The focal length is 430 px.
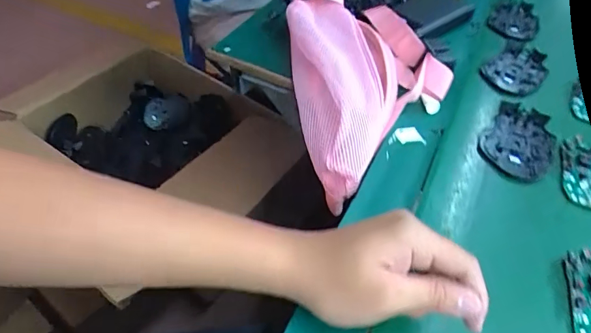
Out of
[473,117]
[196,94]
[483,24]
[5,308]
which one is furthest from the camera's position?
[196,94]

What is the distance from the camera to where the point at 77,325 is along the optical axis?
829 mm

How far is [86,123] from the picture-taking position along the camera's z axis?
3.463ft

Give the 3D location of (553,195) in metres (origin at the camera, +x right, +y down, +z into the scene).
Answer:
(0.251, 0.028, 0.418)

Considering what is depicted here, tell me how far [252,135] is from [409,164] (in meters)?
0.542

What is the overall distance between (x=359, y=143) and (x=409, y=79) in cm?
12.7

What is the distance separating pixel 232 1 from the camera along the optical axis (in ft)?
3.146

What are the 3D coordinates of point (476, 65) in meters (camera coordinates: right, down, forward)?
(0.236, -0.132, 0.561)

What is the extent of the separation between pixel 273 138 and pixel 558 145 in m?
0.534

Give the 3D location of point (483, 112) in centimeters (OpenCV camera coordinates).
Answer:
(21.7, -6.2, 49.6)

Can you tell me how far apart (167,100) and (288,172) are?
422 mm

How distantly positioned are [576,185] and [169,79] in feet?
3.144

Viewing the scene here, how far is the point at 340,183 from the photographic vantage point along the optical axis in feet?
1.343

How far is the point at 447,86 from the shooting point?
49.5cm

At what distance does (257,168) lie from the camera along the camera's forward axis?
2.857ft

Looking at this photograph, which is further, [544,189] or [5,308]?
[5,308]

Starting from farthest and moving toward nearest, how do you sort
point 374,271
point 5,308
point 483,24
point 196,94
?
point 196,94 → point 5,308 → point 483,24 → point 374,271

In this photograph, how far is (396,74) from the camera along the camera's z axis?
19.37 inches

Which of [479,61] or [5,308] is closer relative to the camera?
[479,61]

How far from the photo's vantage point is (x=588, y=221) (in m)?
0.394

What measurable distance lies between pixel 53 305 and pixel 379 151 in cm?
71.4

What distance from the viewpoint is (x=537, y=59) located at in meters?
0.594

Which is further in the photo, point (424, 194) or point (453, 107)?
point (453, 107)
